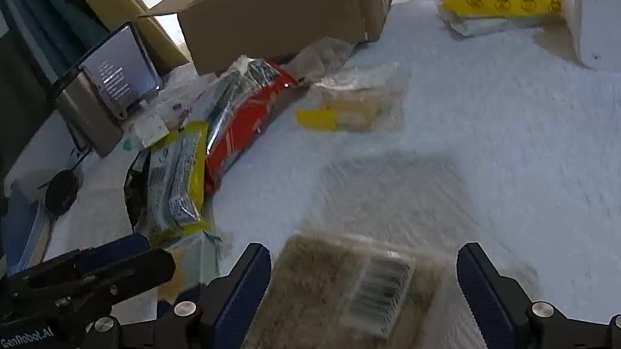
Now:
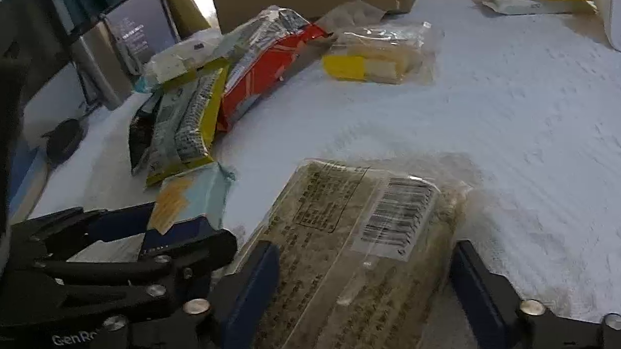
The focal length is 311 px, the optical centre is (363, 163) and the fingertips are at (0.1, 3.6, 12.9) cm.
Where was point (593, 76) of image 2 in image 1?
[561, 106]
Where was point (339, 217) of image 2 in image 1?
[328, 289]
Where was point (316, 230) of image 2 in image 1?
[309, 299]
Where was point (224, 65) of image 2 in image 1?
[203, 127]
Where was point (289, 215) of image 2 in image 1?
[284, 285]
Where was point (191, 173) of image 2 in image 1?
[187, 241]
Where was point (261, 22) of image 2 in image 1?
[233, 77]
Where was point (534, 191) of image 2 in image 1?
[500, 249]
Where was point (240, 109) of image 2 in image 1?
[224, 166]
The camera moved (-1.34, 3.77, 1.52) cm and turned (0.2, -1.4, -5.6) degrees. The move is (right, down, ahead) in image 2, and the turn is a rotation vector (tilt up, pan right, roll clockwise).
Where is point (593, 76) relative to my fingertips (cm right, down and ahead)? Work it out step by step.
Same point in image 1: (561, 106)
Lens distortion: too large to triangulate
Estimated depth ≈ 17.9 cm
Right of the camera ≈ 17.2 cm
Down from the camera ≈ -6.5 cm
From the fingertips = (right, down, depth) − fingertips = (17.2, -6.5, 17.9) − (0.1, 3.6, 12.9) = (17.1, -10.1, 5.0) cm
Would the fingertips close on that exact spot? no
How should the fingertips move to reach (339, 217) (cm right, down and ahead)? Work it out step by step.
Same point in image 1: (328, 289)
Lens distortion: too large to triangulate
Estimated depth ≈ 12.6 cm
Right of the camera = (x − centre x) × depth / focal length = (339 − 363) × 12.6 / 311 = -1.0 cm
Down from the camera = (y − centre y) × depth / focal length = (217 − 163) × 12.6 / 311 = 2.2 cm
From the fingertips = (right, down, depth) − fingertips = (-1.0, 2.2, 12.6) − (0.1, 3.6, 12.9) = (-1.1, -1.4, -0.3) cm
Would the fingertips close on that exact spot? maybe
